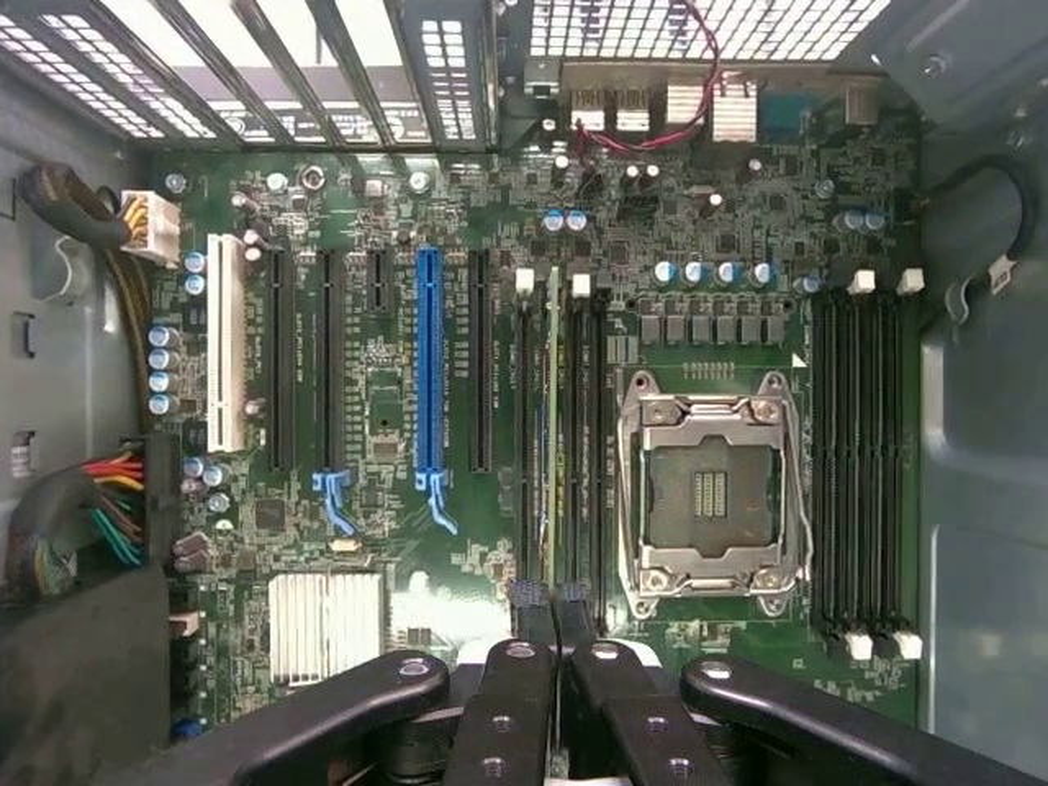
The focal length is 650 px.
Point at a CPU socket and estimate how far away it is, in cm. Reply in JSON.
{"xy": [711, 528], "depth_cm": 26.9}
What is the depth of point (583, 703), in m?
0.099
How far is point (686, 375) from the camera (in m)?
0.272
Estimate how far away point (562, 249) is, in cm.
27.0
